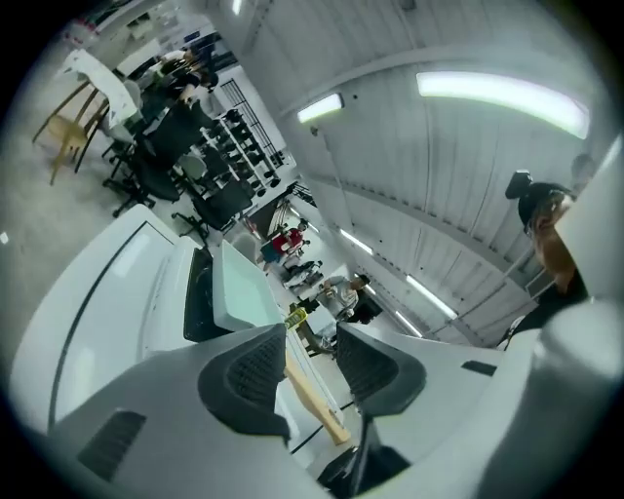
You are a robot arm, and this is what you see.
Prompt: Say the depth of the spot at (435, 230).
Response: Estimated at 1.79 m.

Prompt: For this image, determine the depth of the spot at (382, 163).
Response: Roughly 2.00 m.

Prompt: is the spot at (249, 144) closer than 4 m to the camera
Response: Yes

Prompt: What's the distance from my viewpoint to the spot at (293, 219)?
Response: It's 4.54 m away.

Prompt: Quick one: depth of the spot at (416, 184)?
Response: It's about 1.75 m away.

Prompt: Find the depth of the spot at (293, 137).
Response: The camera is 3.23 m from the spot at (293, 137).

